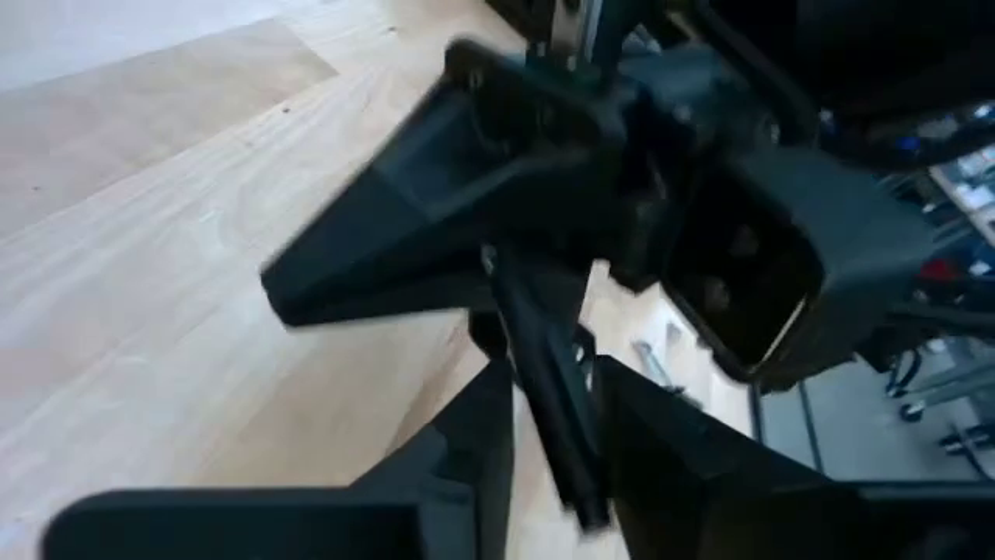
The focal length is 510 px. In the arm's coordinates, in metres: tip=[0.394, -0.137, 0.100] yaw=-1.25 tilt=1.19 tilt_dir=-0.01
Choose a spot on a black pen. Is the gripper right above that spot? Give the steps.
Black pen: at (537, 343)
Where the gripper would land: (339, 501)
Error right in the image ≈ -0.010 m, after correcting for the viewing angle (in raw pixels, the point is right of the landing spot)
Error up in the image ≈ -0.002 m
Image right, in the arm's axes = (cos(yaw), sin(yaw)) = (cos(-1.25), sin(-1.25)) = (0.315, -0.949)
Image up, in the arm's axes = (-sin(yaw), cos(yaw)) = (0.949, 0.315)
Move = error right × image right + error up × image up = -0.010 × (0.315, -0.949) + (-0.002) × (0.949, 0.315) = (-0.005, 0.009) m
Target = tip + move = (0.394, -0.137) + (-0.005, 0.009) = (0.389, -0.128) m
Distance to move = √((-0.005)² + 0.009²) = 0.010 m
Lined up (within 0.02 m)? 0.010 < 0.02, so yes
